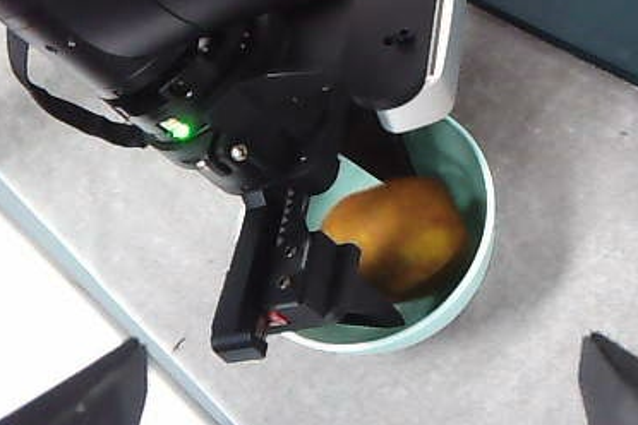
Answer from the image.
fingertips to the bowl at x=443, y=151 along approach axis - 9 inches.
TCP advance needed to reach the golden-brown fruit at x=405, y=225 - 8 inches.
